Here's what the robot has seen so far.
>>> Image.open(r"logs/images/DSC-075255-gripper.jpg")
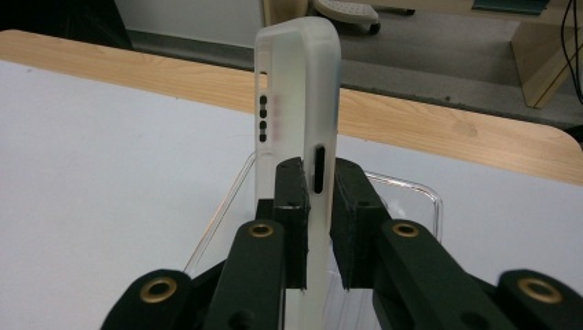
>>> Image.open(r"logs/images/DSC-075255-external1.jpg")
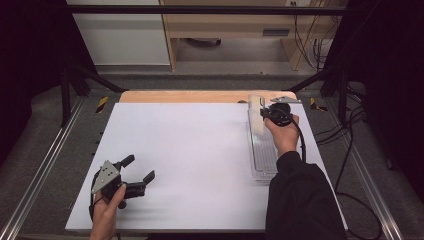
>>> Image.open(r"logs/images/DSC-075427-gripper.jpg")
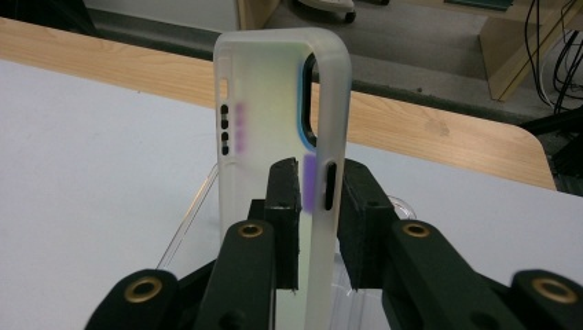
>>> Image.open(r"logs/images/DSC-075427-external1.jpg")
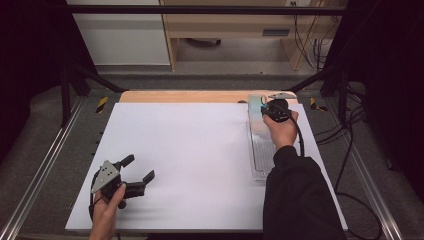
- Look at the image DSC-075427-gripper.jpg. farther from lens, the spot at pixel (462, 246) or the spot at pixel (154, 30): spot at pixel (154, 30)
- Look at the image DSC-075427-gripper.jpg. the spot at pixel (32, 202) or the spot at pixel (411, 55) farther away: spot at pixel (411, 55)
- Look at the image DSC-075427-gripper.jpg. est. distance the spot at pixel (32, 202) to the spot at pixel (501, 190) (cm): 35.4
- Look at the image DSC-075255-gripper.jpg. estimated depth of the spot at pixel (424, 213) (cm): 21.9
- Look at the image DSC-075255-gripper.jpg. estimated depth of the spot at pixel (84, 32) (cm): 124.8
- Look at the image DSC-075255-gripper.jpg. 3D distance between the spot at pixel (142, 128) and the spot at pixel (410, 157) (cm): 25.0
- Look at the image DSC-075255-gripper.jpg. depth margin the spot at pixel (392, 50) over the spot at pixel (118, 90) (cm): 121.1
